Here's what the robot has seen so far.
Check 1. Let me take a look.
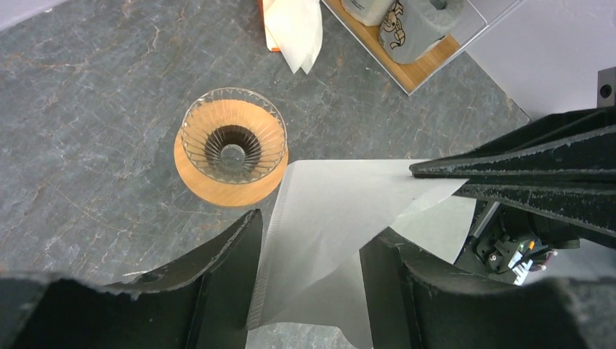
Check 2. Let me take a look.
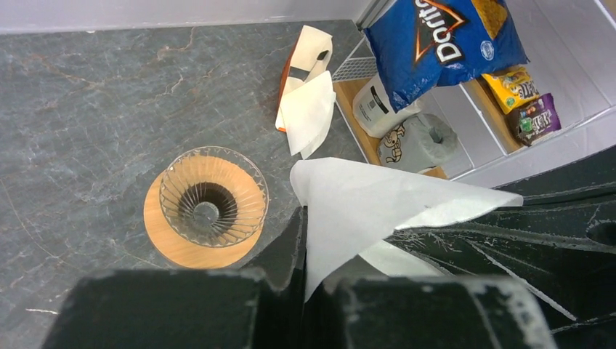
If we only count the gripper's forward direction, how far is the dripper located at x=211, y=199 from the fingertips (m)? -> 0.111 m
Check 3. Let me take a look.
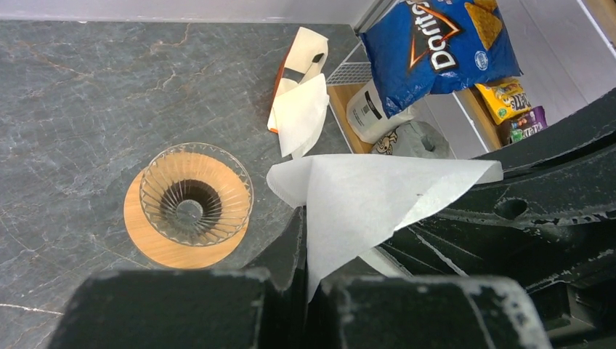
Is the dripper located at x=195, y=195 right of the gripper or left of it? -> left
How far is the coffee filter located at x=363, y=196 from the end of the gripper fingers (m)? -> 0.046 m
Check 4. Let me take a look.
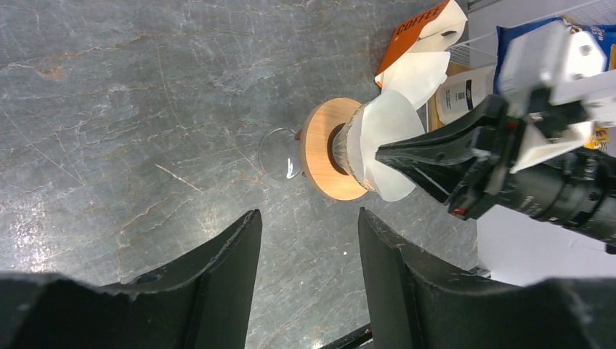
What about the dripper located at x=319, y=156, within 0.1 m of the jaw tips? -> no
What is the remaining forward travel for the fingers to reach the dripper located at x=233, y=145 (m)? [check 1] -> 0.163 m
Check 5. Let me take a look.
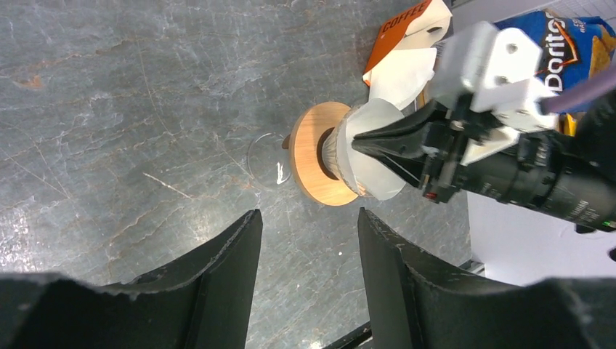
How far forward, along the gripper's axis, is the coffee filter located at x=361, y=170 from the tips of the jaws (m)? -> 0.113 m
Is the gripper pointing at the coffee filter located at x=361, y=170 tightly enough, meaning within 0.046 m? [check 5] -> no
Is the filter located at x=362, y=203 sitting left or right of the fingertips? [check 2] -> right
